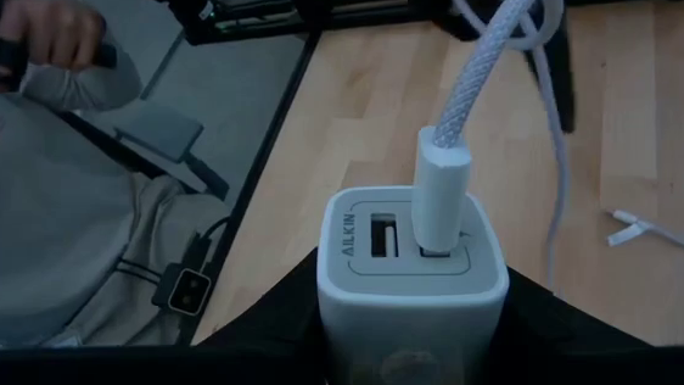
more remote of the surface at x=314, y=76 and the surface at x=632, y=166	surface at x=314, y=76
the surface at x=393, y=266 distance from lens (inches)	2.8
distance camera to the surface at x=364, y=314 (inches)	2.6
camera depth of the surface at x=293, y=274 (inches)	3.3
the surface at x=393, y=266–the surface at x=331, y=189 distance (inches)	15.1
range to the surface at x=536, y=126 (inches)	15.4
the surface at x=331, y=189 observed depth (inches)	17.9
